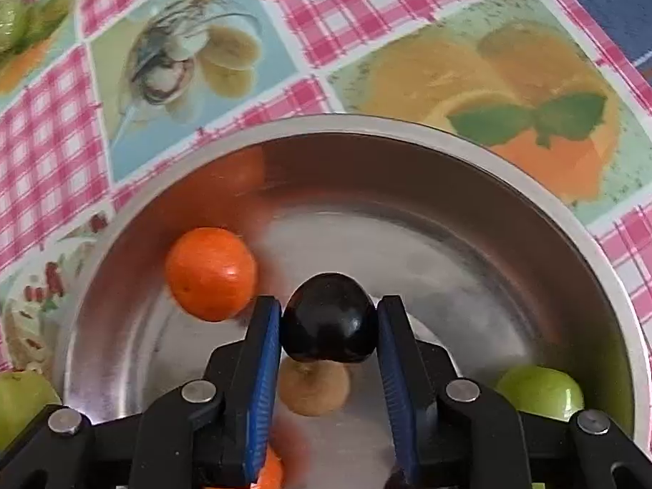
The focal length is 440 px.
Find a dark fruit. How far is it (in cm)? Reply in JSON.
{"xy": [331, 316], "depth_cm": 11.3}
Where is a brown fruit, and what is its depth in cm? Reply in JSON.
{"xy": [315, 387], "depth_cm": 14.0}
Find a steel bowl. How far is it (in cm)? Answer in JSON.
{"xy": [411, 210], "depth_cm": 16.4}
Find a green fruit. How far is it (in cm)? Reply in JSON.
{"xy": [17, 397], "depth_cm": 13.0}
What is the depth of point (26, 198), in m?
0.23
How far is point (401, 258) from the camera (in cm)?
16.5
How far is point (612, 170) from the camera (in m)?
0.15
